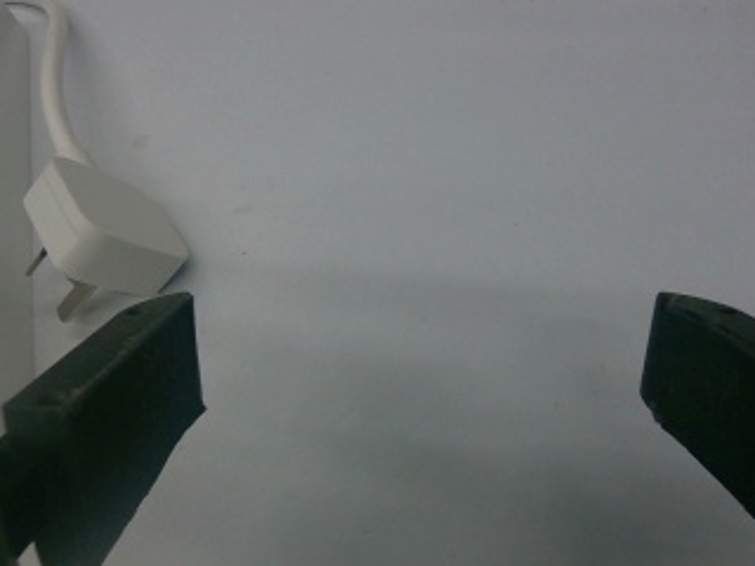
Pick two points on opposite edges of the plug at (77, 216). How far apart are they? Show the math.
True size ≈ 4.1 cm
Edge pixels: (42, 169), (133, 293)
Apparent size = √((133 − 42)² + (293 − 169)²) = 154 px
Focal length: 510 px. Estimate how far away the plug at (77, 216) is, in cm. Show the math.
Distance from the camera = focal length × true size ÷ apparent size = 510 × 4.1 ÷ 154 = 13.6 cm
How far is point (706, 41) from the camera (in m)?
0.19
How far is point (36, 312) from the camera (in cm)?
15.8
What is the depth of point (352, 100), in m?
0.19
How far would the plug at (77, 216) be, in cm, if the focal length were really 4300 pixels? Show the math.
Distance from the camera = focal length × true size ÷ apparent size = 4300 × 4.1 ÷ 154 = 114.5 cm
